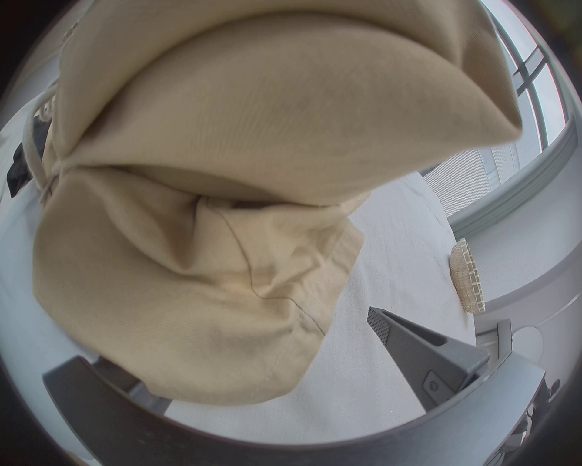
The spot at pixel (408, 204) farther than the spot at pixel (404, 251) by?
12.4 cm
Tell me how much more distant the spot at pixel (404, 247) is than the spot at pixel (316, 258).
12.6 cm
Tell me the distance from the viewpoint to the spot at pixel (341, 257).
12.5 cm
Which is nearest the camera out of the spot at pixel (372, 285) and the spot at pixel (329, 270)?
The spot at pixel (329, 270)
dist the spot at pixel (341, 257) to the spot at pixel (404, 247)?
19.7 cm
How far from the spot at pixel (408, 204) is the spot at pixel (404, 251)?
20.5 cm
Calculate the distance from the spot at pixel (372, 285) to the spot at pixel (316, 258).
9.6 cm
